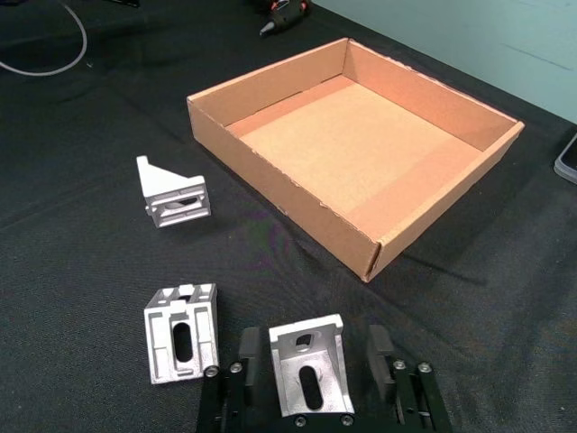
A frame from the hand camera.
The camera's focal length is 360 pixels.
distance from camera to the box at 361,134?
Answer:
0.334 meters
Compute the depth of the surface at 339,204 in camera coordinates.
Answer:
0.273 meters
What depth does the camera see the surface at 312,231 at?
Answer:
0.248 meters
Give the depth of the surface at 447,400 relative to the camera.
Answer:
0.188 meters
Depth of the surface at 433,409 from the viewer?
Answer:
0.118 meters
